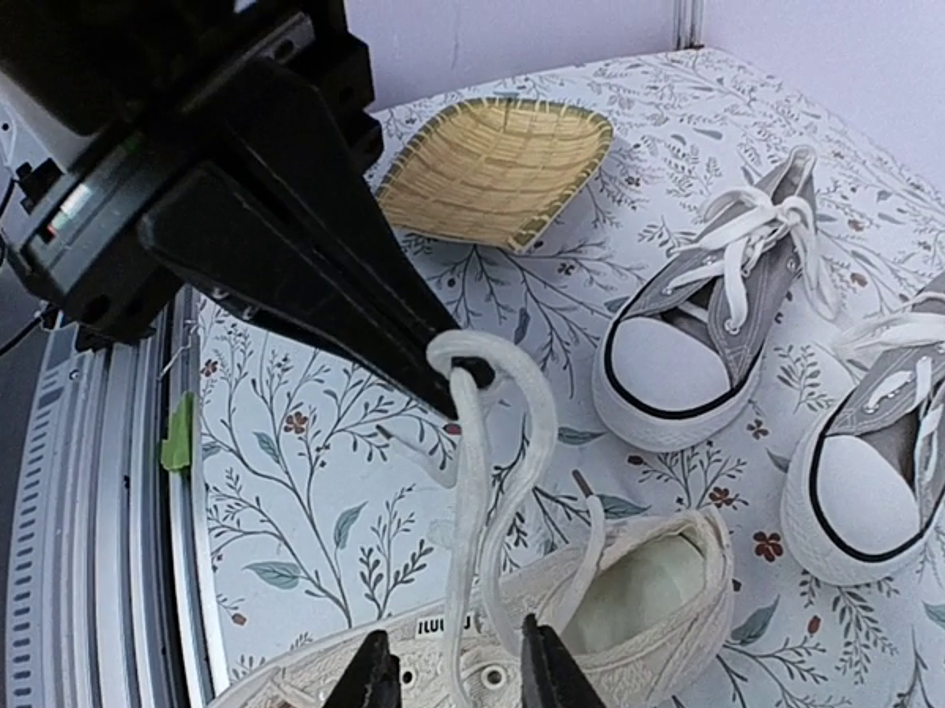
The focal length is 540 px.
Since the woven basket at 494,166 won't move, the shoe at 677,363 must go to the left in the image to meet it.
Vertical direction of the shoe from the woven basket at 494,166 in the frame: down
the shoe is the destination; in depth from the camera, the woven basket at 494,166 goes closer
